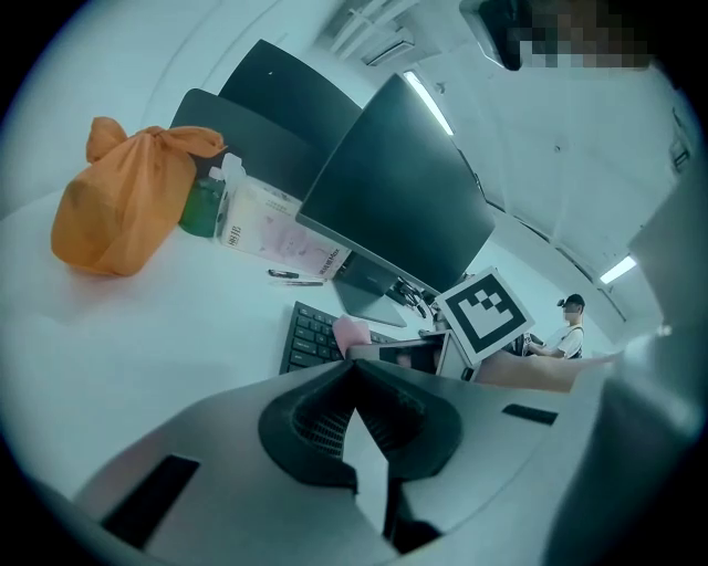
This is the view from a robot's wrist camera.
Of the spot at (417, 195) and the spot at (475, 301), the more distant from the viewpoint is the spot at (417, 195).
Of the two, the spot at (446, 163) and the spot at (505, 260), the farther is the spot at (505, 260).
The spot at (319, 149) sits 12.3in from the camera.
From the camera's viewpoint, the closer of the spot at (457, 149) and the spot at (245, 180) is the spot at (245, 180).
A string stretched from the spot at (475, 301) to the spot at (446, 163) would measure 13.0in.
